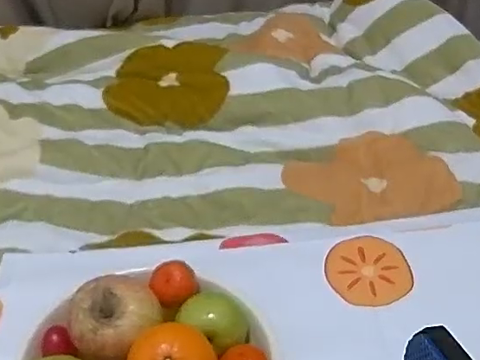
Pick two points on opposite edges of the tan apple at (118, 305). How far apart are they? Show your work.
Actual size: about 6.8 cm
Edge pixels: (78, 350), (141, 281)
Size in pixels = sqrt((141 - 78)^2 + (350 - 281)^2) = 93 px
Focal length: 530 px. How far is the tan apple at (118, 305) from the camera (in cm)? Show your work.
Depth = focal length * actual size / size in pixels = 530 * 6.8 / 93 = 38.8 cm
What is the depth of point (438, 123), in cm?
86.0
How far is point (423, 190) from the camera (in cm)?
76.4
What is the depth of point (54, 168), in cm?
89.1
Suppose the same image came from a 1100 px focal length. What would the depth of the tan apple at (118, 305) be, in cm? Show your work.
Depth = focal length * actual size / size in pixels = 1100 * 6.8 / 93 = 80.4 cm
